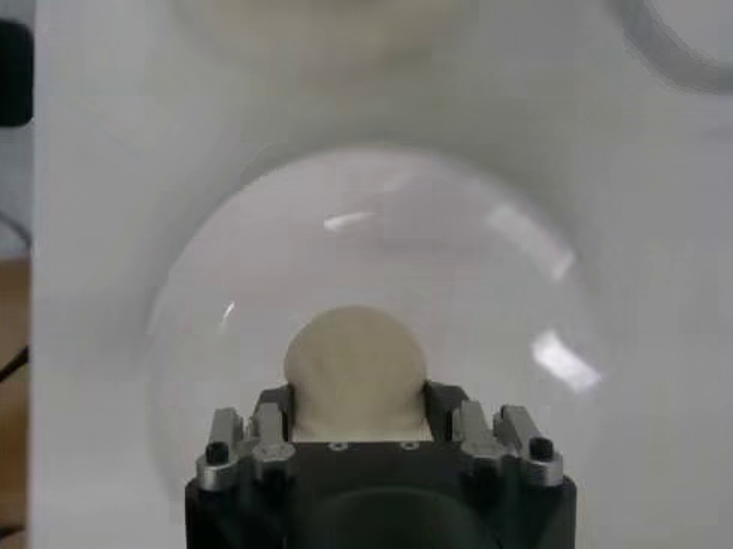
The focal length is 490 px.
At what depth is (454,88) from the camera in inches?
14.08

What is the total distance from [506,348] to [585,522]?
0.158 metres

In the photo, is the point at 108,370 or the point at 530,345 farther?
the point at 530,345

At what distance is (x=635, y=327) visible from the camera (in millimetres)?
383

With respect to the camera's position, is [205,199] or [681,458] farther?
[681,458]

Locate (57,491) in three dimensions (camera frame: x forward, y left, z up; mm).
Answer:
(319, 211, -148)

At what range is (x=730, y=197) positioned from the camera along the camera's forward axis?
0.392 m

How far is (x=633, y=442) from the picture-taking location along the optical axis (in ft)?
1.270

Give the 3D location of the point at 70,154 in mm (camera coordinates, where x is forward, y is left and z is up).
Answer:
(317, 197, 80)

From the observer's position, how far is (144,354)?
1.069ft

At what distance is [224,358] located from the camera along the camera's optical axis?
32.8 centimetres

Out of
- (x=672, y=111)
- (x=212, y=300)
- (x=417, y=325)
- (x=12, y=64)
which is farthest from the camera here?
(x=12, y=64)

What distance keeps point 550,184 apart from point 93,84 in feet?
1.072

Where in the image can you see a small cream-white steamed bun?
[353, 373]

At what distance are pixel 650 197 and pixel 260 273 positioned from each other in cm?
29.6

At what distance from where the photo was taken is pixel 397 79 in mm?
351

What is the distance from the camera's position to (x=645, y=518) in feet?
1.289

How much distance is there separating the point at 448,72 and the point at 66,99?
0.860 feet
